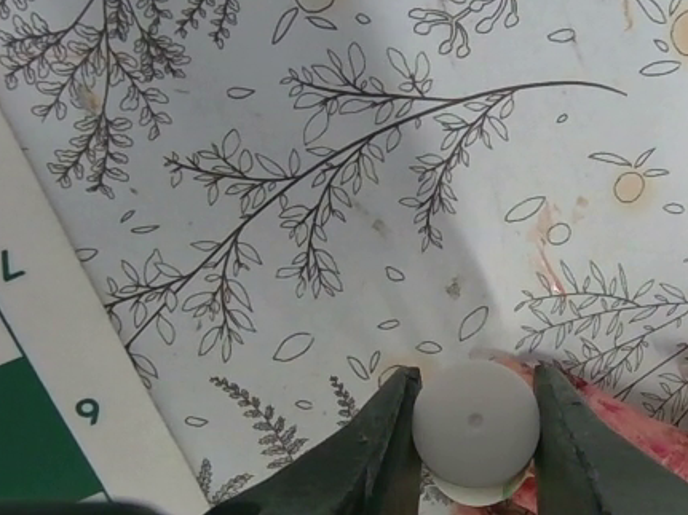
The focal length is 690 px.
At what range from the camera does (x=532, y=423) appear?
11.8cm

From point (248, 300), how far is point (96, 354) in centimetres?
3.6

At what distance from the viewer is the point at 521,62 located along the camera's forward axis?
0.165 meters

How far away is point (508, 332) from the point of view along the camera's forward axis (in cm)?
17.5

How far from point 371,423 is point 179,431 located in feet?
0.266

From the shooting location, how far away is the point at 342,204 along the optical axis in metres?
0.168

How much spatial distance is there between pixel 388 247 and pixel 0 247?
0.084 meters

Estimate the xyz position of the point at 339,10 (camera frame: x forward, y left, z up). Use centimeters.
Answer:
(16.1, 0.0, 5.5)

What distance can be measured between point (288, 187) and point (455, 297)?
0.049m

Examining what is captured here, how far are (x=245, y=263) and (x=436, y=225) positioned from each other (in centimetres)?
4.6

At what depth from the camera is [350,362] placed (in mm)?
174

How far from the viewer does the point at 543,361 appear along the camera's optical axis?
0.581 feet

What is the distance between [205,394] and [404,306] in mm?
52

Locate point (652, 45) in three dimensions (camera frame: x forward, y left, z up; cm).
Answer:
(16.5, -7.7, 5.4)

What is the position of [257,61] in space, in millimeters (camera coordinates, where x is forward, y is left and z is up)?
(162, 18, 43)

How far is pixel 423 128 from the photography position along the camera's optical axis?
16.6 centimetres

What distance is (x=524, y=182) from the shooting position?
0.169 metres

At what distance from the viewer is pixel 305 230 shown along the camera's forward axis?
16.9 centimetres
